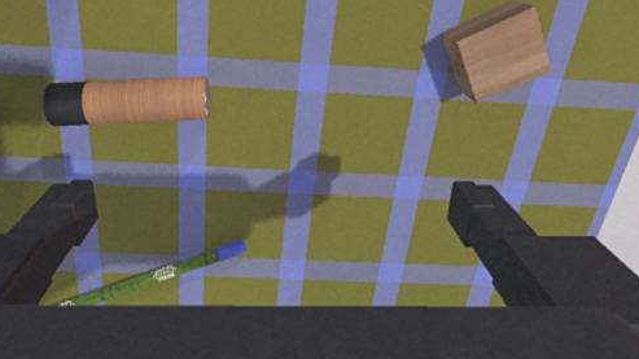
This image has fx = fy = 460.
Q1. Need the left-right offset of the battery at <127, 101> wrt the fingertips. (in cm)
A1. Left: 5.8 centimetres.

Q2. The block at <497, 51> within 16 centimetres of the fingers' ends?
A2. Yes.

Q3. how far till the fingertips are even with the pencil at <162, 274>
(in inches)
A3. 2.6 inches.

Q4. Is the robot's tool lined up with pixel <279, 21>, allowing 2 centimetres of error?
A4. No.

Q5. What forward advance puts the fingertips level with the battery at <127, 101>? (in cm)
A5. 5.0 centimetres.

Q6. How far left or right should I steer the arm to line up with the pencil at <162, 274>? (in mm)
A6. Left: 56 millimetres.

